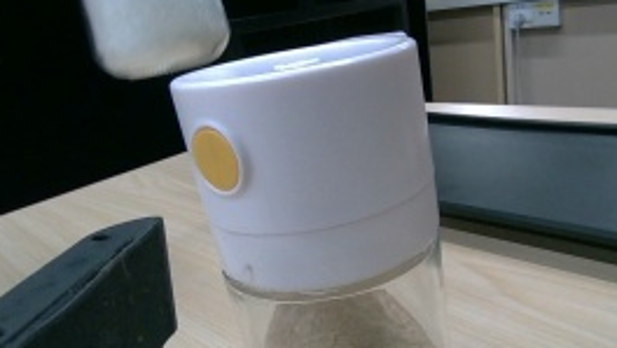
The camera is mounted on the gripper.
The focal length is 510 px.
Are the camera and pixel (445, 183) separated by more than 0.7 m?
no
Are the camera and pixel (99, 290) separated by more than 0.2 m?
no
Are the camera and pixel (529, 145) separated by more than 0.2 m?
yes
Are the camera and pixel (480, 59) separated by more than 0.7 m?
yes
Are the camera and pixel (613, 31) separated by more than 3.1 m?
no
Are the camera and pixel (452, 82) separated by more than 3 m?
no
